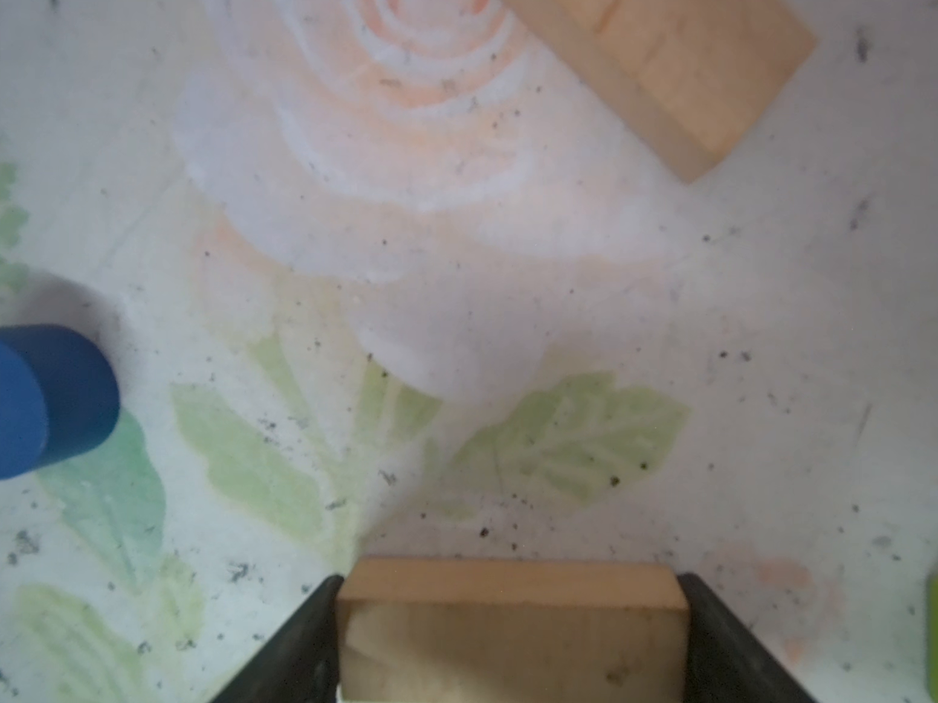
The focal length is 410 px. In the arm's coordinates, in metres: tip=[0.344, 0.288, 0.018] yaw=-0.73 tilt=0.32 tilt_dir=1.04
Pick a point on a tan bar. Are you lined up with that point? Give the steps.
Tan bar: at (512, 641)
Where the gripper would land: (507, 600)
Error right in the image ≈ 0.002 m
Error up in the image ≈ -0.001 m
Image right, in the arm's axes = (cos(yaw), sin(yaw)) = (cos(-0.73), sin(-0.73)) = (0.745, -0.667)
Image up, in the arm's axes = (-sin(yaw), cos(yaw)) = (0.667, 0.745)
Move = error right × image right + error up × image up = 0.002 × (0.745, -0.667) + (-0.001) × (0.667, 0.745) = (0.001, -0.002) m
Goal = tip + move = (0.344, 0.288) + (0.001, -0.002) = (0.345, 0.286) m
Distance to move = √(0.001² + (-0.002)²) = 0.002 m
Lined up (within 0.02 m)? 0.002 < 0.02, so yes
